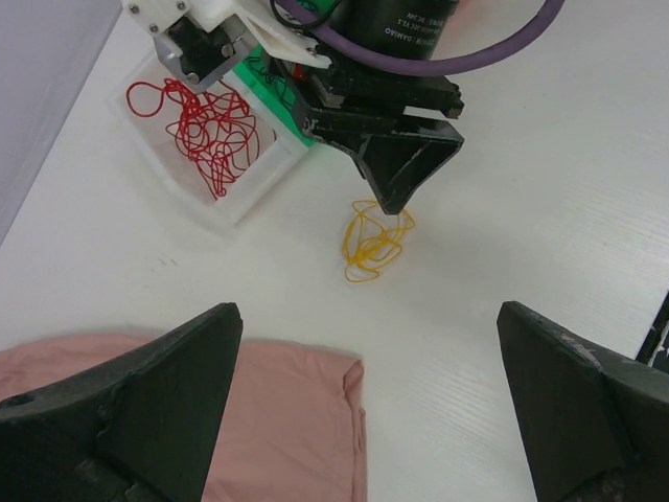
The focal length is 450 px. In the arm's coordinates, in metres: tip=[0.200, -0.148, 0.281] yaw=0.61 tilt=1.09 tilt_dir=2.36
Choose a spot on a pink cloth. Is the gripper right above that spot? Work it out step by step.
Pink cloth: pixel (287, 454)
Spot straight below the gripper: (466, 324)
Offset right in the image ≈ -0.168 m
Offset up in the image ≈ -0.118 m
Image right, in the arm's axes = (cos(yaw), sin(yaw)) = (cos(0.61), sin(0.61)) = (0.820, 0.573)
Image up, in the arm's axes = (-sin(yaw), cos(yaw)) = (-0.573, 0.820)
Move = offset right × image right + offset up × image up = -0.168 × (0.820, 0.573) + (-0.118) × (-0.573, 0.820) = (-0.070, -0.193) m
New position = tip + move = (0.200, -0.148) + (-0.070, -0.193) = (0.130, -0.341) m
Distance to move = √((-0.070)² + (-0.193)²) = 0.205 m
Lined up (within 0.02 m)? 0.205 ≥ 0.02, so no
